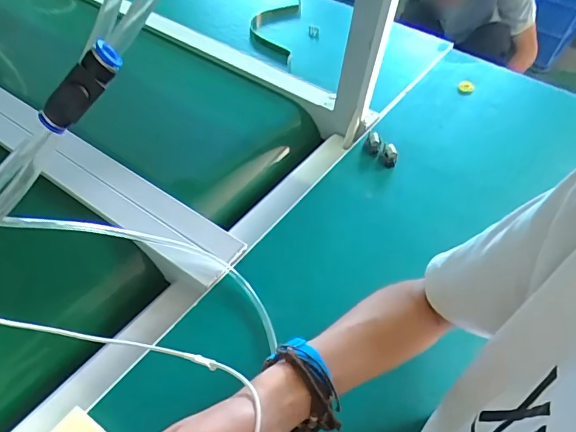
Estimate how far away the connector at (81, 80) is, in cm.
20.3
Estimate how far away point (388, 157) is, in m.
0.630
